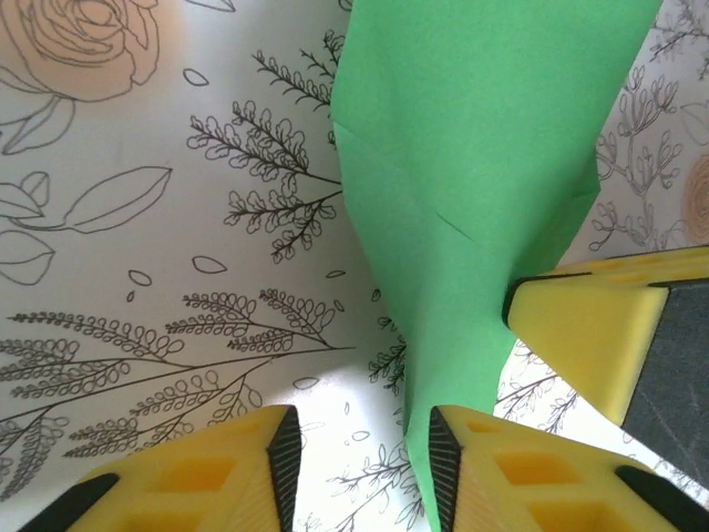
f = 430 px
Checking: how far is the spot at x=93, y=372 from my camera right now in inches?
=> 3.3 in.
Give me the range from the camera to the spot at x=645, y=327. I need it in inches.
=> 3.8 in.
i need the depth for the spot at x=111, y=116
I need it in inches.
=> 3.1 in.
Guess how far the spot at x=657, y=38 is from the lens. I need it in inches.
=> 5.8 in.
Distance of the spot at x=93, y=372 relative to the spot at x=111, y=116 in inches?
=> 1.9 in.
How far is it from the spot at x=136, y=466 over to the spot at x=657, y=38 in inches?
=> 7.6 in.
I want to know how far the spot at x=645, y=327 is from the spot at x=511, y=357. I need it in inches.
=> 1.8 in.
